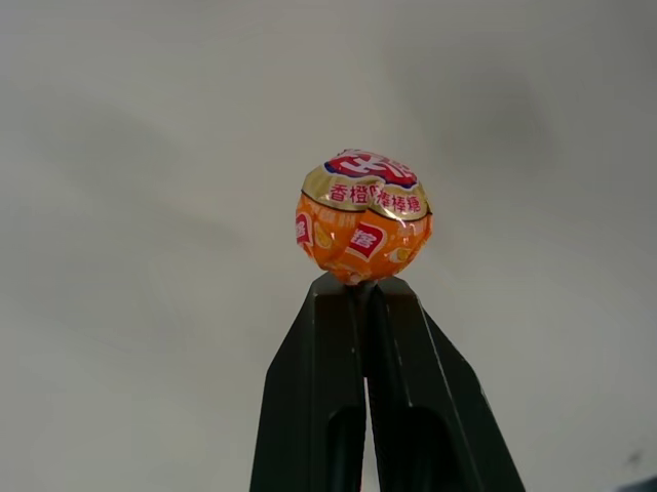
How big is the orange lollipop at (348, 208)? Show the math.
Physical size: about 2.7 cm
Endpoints: (304, 181), (419, 251)
Size in pixels = sqrt((419 - 304)^2 + (251 - 181)^2) = 135 px
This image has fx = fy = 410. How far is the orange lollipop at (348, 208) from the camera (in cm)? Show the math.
Depth = focal length * physical size / size in pixels = 410 * 2.7 / 135 = 8.2 cm
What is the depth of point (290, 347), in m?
0.071
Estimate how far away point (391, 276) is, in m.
0.086
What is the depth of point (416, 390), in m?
0.062
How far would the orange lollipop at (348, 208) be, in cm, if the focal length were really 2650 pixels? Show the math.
Depth = focal length * physical size / size in pixels = 2650 * 2.7 / 135 = 53.0 cm
